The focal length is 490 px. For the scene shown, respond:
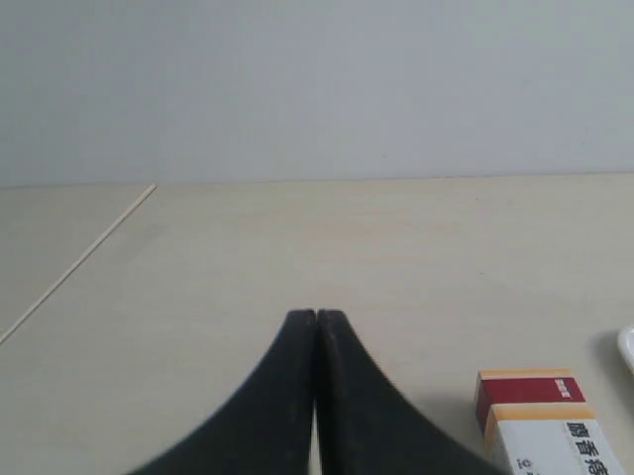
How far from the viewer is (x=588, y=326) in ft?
1.294

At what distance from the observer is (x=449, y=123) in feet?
1.956

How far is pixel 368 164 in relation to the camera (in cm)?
64.0

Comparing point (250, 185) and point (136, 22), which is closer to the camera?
point (136, 22)

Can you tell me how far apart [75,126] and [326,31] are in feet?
1.188

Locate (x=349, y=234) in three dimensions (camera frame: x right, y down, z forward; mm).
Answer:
(38, 21, 544)

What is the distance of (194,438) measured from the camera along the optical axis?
6.6cm

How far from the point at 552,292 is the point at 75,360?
0.412 m

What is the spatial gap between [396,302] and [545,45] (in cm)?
33.1

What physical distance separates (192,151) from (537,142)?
44.0 centimetres

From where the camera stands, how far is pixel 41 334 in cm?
44.1

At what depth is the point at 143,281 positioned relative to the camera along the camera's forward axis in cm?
50.0

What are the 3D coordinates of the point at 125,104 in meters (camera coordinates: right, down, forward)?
(-0.245, -0.144, 0.634)

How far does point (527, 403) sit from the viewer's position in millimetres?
301

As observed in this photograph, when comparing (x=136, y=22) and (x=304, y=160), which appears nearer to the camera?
(x=136, y=22)

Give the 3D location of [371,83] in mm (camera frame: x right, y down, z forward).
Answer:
(67, -157, 580)

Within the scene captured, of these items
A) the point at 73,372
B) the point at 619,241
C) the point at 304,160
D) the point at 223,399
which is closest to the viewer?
the point at 223,399

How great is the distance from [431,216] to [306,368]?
1.617 ft

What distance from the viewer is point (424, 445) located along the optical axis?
65 millimetres

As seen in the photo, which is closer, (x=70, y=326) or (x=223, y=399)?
(x=223, y=399)

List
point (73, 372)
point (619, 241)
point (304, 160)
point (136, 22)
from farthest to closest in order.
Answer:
point (304, 160)
point (136, 22)
point (619, 241)
point (73, 372)

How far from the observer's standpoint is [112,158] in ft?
2.240

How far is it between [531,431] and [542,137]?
0.407 m
